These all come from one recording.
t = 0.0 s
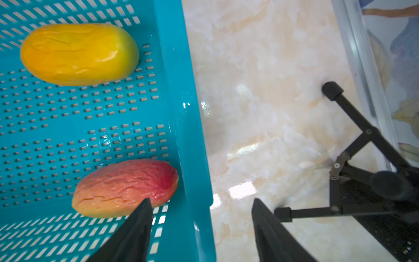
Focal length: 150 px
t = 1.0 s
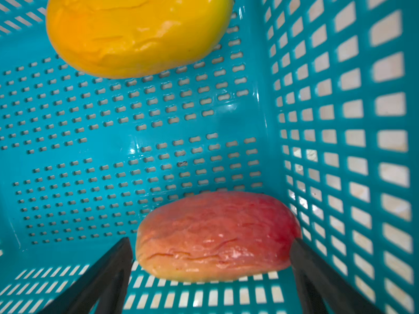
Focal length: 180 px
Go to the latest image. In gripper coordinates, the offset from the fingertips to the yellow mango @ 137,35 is 4.3 cm to the left, 9.7 cm up and 4.8 cm forward.
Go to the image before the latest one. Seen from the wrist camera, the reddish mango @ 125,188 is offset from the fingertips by 7.9 cm to the left.
